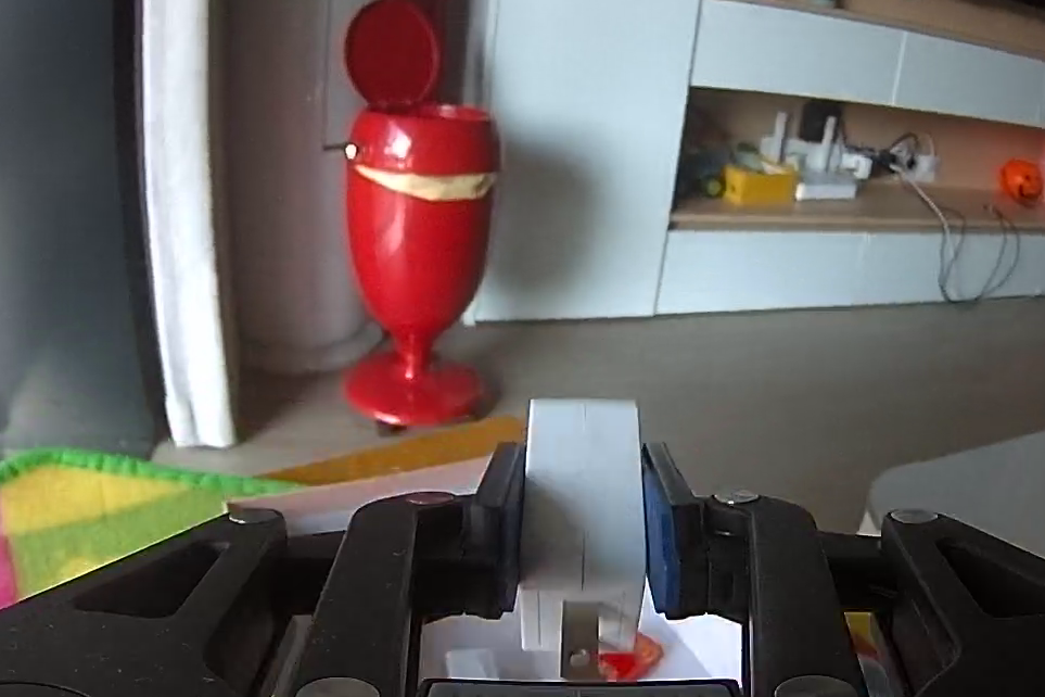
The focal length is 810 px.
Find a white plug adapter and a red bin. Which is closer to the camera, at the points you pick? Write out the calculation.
White plug adapter: at (582, 516), depth ≈ 12.2 cm
Red bin: at (417, 223), depth ≈ 119.9 cm
Depths: 12.2 < 119.9
Answer: white plug adapter
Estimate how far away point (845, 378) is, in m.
1.749
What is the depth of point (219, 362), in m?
1.183
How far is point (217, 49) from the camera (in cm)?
109.7
